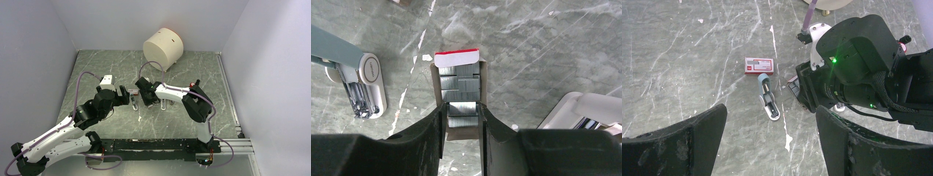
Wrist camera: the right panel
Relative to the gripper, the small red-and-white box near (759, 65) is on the left.
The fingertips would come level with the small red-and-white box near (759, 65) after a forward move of 8 inches.
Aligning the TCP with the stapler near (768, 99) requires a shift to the left.
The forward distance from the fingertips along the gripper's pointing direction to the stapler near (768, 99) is 5 inches.
